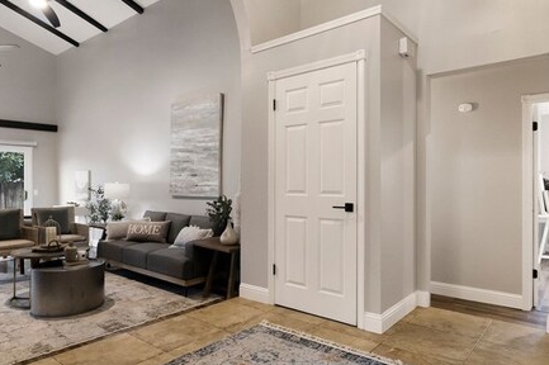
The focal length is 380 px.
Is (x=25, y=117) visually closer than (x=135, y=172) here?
No

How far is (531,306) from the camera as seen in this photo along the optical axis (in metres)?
3.72

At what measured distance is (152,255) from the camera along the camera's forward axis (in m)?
4.65

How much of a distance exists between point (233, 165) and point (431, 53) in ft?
9.87

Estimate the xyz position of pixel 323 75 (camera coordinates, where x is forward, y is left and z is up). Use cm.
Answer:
(333, -43, 93)

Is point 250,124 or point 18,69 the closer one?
point 250,124

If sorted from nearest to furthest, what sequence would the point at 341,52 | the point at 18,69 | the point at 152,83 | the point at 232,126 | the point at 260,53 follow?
the point at 341,52
the point at 260,53
the point at 232,126
the point at 152,83
the point at 18,69

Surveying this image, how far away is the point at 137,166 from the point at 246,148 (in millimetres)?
3969

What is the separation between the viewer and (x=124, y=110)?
24.6 ft

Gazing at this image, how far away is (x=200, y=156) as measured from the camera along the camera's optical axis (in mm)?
5955

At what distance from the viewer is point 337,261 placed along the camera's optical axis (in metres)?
3.25

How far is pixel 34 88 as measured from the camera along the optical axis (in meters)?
9.12

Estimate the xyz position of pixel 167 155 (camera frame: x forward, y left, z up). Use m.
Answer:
(6.58, 1.84, 0.47)

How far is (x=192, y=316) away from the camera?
3.45 metres

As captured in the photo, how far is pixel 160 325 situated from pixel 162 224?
2551 millimetres

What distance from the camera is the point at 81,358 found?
263cm

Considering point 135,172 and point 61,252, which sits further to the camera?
point 135,172

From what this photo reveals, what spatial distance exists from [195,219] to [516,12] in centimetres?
433

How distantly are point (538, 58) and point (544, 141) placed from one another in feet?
16.4

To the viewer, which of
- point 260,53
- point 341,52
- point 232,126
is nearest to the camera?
point 341,52

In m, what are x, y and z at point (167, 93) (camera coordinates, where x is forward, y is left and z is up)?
(6.59, 1.84, 1.54)

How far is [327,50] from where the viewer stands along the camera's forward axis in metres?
3.35

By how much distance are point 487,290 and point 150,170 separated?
551 cm
